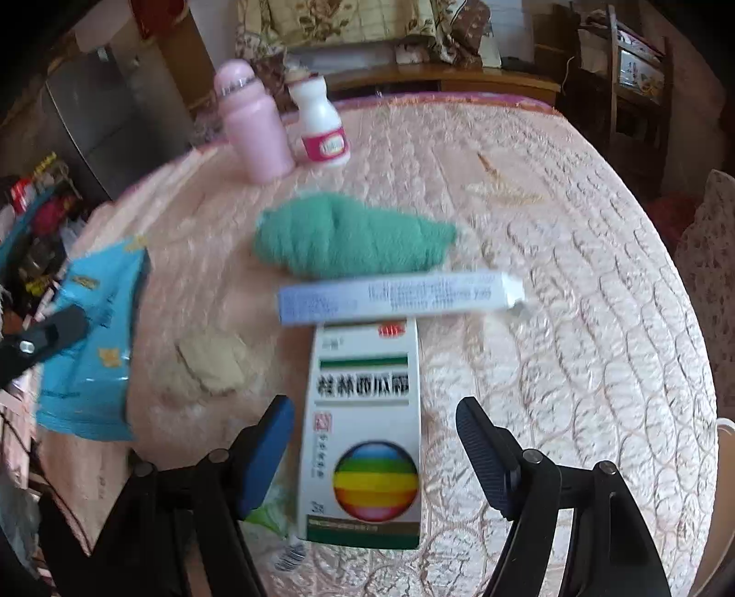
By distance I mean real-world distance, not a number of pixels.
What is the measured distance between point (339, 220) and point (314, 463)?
0.421 ft

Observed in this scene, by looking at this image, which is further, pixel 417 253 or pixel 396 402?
pixel 417 253

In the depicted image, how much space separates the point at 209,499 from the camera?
0.054 metres

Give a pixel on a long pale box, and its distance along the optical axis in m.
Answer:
(395,296), 0.139 m

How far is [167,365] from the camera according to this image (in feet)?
0.435

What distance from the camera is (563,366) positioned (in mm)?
129

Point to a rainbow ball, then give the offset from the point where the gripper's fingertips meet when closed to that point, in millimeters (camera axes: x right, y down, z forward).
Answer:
[376,481], offset (1, 24, -34)

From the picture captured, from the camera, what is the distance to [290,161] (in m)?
0.298

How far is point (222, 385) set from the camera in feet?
0.446

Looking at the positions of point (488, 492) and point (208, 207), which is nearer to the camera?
point (488, 492)

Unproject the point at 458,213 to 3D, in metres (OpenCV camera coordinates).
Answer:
(0.069, -0.088, 0.206)

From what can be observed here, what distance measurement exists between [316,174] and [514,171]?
0.216 meters

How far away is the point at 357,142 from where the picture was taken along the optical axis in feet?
1.039

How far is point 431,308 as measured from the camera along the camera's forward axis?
0.138 metres

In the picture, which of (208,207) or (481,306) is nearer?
(481,306)

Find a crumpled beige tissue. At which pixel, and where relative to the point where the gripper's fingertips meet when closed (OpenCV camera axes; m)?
(212,363), offset (-0.087, -0.015, 0.005)

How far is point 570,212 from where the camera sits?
18.8 centimetres

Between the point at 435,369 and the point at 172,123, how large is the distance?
7.597ft

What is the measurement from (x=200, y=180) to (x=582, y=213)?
564 millimetres

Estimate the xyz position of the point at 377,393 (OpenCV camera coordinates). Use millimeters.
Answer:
(2, 29, 115)

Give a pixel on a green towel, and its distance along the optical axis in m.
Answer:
(349, 239), 0.153 m
